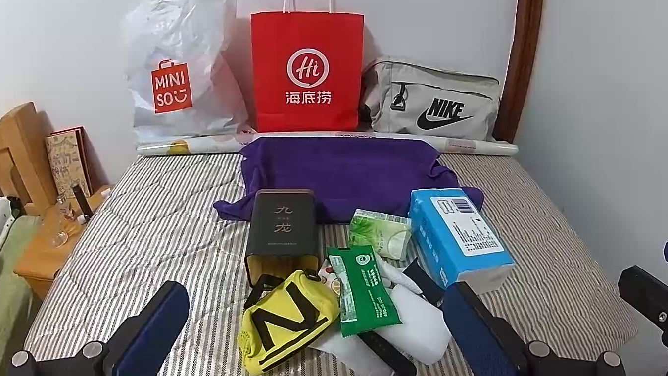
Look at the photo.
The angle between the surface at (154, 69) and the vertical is 9°.
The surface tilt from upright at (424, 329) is 69°.
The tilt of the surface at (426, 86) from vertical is 33°.
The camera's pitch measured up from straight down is 55°.
